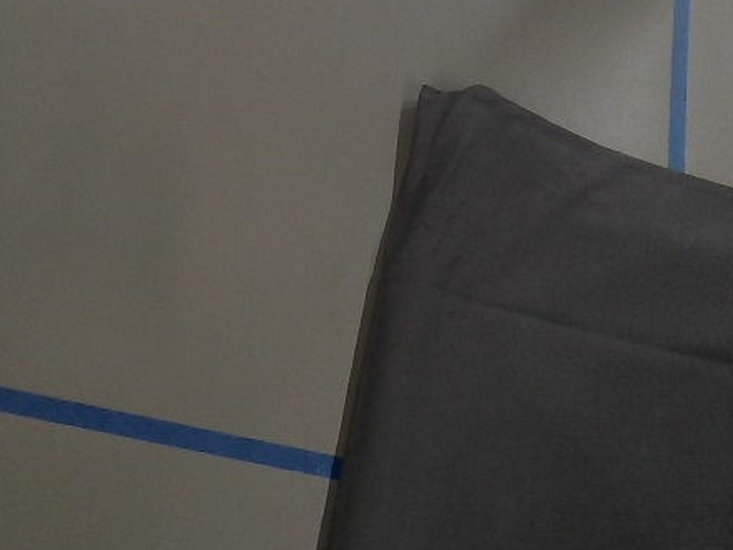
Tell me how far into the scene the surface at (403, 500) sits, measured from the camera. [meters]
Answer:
~0.345 meters.
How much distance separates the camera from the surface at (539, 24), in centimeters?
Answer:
~43.7 centimeters.
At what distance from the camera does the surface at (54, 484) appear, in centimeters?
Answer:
~31.1 centimeters.
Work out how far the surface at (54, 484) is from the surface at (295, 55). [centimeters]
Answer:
~23.4 centimeters.
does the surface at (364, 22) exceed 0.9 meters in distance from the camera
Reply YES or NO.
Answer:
NO.
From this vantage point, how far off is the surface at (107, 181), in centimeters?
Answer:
~35.0 centimeters.
